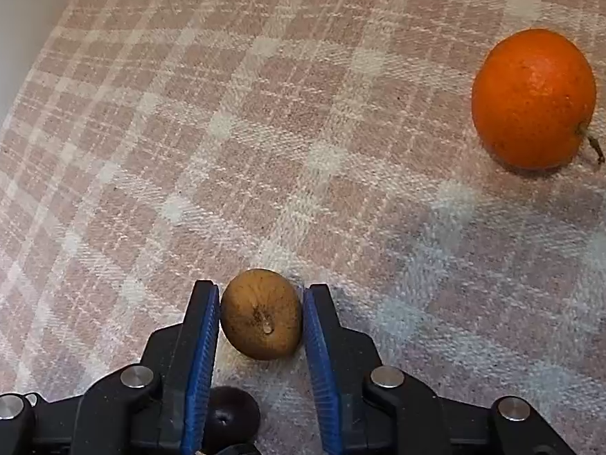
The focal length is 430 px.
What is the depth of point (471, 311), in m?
0.103
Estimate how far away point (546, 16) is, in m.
0.114
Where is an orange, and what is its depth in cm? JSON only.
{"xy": [532, 99], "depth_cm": 8.4}
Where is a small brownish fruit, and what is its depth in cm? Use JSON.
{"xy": [260, 314], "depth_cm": 11.9}
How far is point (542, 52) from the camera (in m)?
0.082
